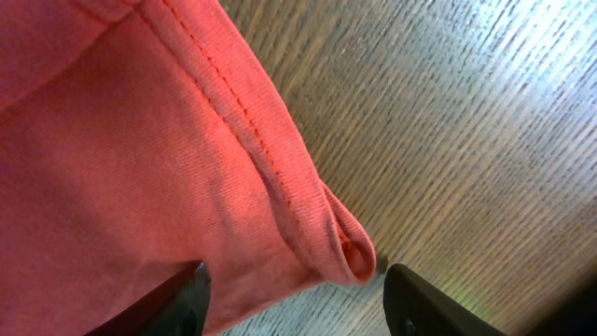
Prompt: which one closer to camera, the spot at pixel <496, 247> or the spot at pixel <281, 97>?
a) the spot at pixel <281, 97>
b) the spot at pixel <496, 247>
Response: a

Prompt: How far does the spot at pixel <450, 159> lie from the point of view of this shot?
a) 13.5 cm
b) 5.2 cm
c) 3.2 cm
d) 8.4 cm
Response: d

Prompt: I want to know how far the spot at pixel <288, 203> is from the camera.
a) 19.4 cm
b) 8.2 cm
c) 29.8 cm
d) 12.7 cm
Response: b

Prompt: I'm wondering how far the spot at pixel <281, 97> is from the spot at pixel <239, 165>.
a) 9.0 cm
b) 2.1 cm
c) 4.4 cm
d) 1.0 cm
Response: b

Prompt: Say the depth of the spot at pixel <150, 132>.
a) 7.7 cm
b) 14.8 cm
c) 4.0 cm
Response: a

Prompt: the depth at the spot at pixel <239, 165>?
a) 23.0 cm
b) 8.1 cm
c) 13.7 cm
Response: b

